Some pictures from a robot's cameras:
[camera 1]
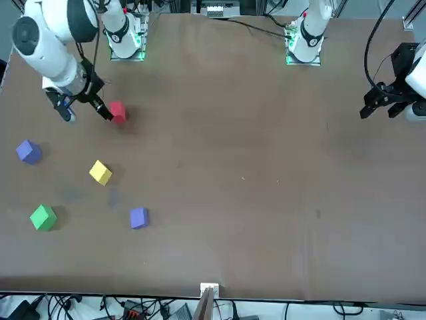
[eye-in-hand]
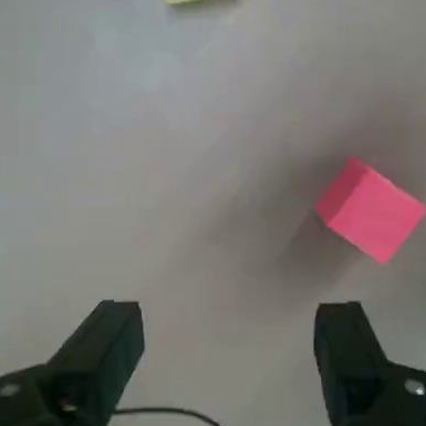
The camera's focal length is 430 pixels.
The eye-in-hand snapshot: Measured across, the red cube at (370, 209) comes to 8.2 cm.
